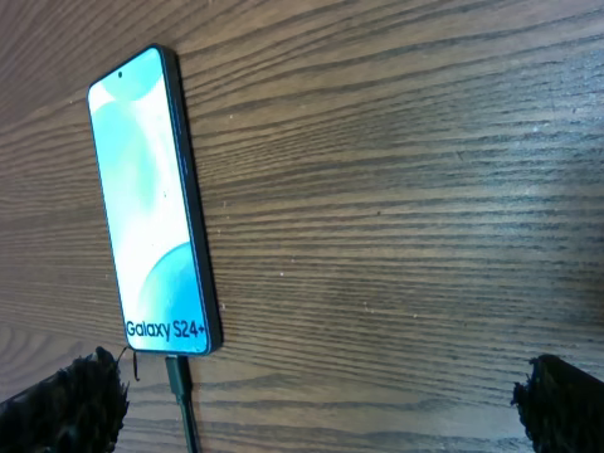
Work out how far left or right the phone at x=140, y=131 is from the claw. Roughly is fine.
Left by 0.10 meters.

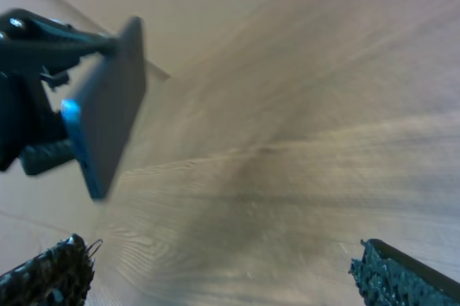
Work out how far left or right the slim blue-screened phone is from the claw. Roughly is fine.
Left by 0.08 meters.

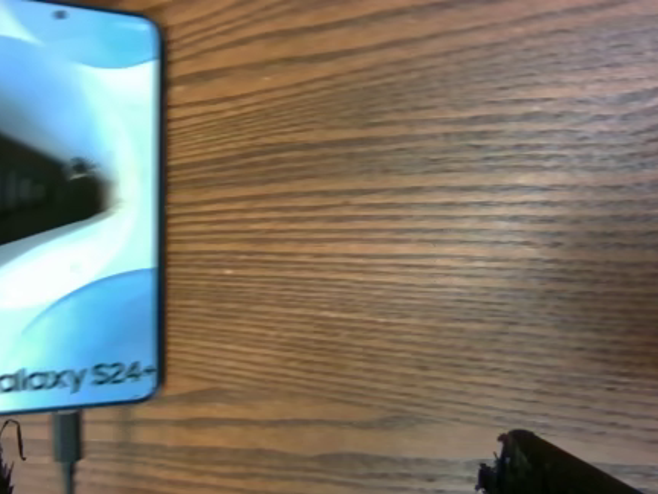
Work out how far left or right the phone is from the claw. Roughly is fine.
Left by 0.08 meters.

